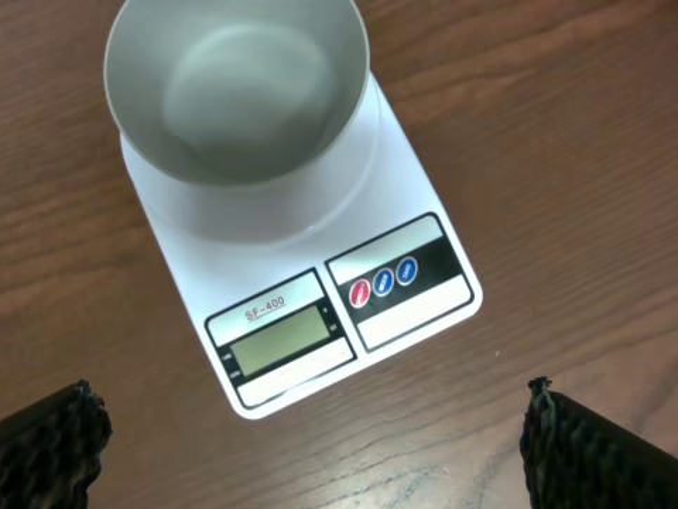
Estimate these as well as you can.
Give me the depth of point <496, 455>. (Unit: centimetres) About 26.2 cm.
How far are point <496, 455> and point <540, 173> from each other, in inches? About 6.6 in.
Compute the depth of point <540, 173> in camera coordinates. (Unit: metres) About 0.285 m.
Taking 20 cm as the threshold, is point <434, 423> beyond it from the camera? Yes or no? Yes.
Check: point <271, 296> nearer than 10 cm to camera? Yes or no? No.
